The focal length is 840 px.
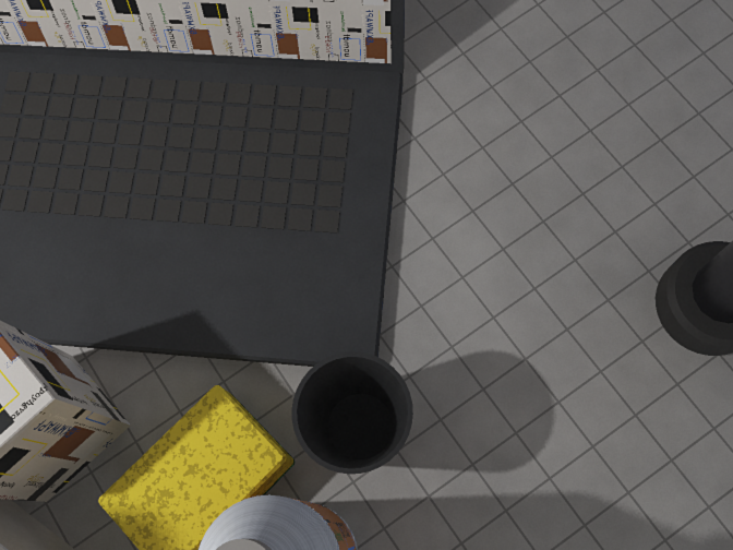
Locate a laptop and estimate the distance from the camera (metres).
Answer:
(170, 176), 0.601 metres

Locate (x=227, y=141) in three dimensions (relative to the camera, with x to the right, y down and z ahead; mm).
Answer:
(-101, -97, 606)

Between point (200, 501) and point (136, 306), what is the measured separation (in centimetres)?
14.6

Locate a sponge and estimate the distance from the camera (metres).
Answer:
[195,475], 0.512 metres

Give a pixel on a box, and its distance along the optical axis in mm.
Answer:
(2, 415), 443 mm

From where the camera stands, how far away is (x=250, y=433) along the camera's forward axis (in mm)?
517

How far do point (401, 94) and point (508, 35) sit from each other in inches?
3.72

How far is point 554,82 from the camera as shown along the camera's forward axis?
0.619 metres

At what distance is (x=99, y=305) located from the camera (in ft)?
1.893

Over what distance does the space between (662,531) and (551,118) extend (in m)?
0.292

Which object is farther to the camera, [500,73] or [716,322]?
[500,73]

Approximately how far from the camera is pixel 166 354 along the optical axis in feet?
1.880

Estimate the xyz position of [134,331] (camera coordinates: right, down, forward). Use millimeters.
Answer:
(-158, 38, 570)

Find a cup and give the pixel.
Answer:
[352,413]

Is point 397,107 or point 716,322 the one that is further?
point 397,107

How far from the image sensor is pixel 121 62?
631 millimetres

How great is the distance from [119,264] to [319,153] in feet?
0.528

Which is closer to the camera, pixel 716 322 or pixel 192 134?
pixel 716 322

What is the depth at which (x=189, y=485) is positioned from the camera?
51.0cm

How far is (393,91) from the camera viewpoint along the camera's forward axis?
0.611 metres

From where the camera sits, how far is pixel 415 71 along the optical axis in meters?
0.628
